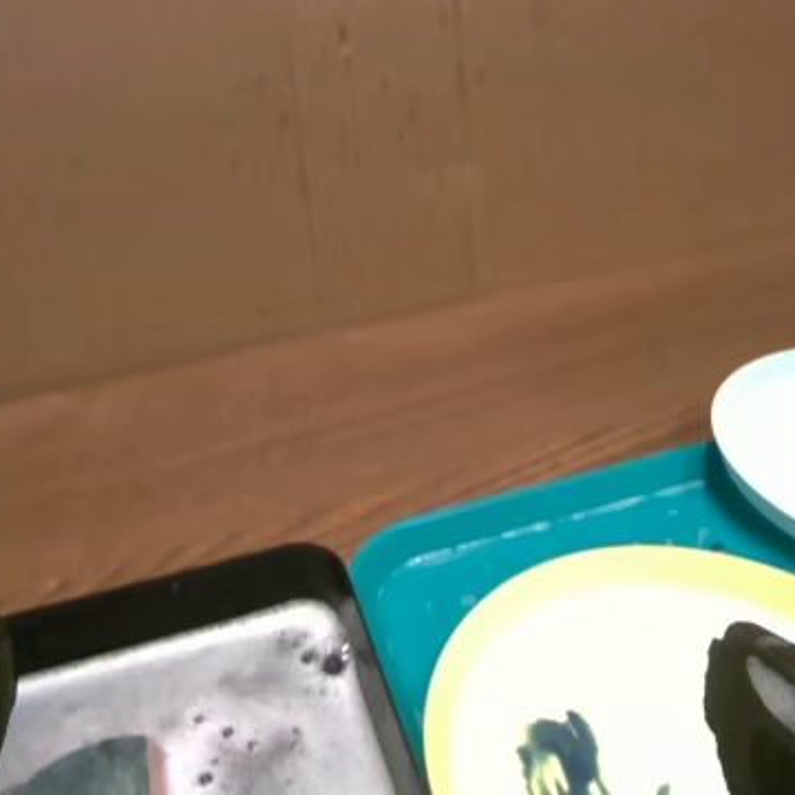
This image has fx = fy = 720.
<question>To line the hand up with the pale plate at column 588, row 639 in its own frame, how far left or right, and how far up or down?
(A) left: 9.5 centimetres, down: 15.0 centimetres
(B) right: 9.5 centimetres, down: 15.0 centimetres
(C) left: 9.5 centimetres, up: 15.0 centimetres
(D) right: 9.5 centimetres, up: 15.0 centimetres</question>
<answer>B</answer>
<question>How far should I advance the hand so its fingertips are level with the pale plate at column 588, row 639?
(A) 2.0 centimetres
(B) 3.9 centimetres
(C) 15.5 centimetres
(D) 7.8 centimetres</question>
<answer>C</answer>
